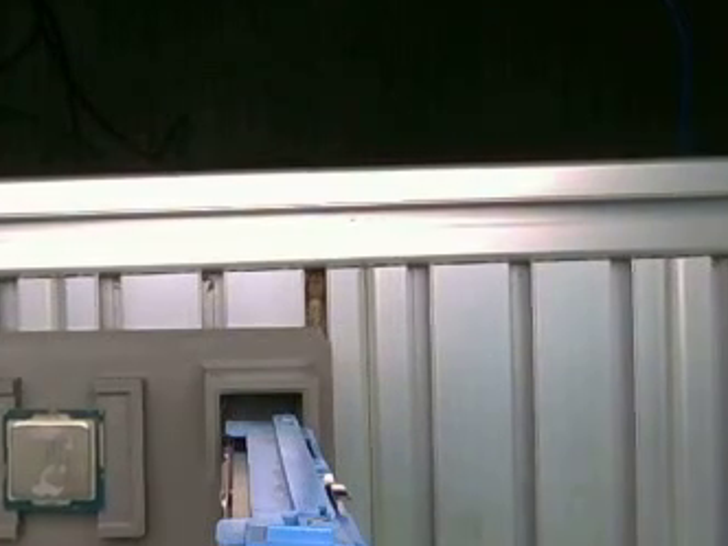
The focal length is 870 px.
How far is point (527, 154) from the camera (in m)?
1.183
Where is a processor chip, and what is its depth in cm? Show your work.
Pixel: (49, 446)
Edges: (53, 413), (53, 509)
Span in the image = 509 − 413 = 96 px
Real span ≈ 3.6 cm
Distance from the camera = focal length × real span ÷ span in the image = 870 × 3.6 ÷ 96 = 32.6 cm
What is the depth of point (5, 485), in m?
0.320
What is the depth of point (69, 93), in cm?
117.8
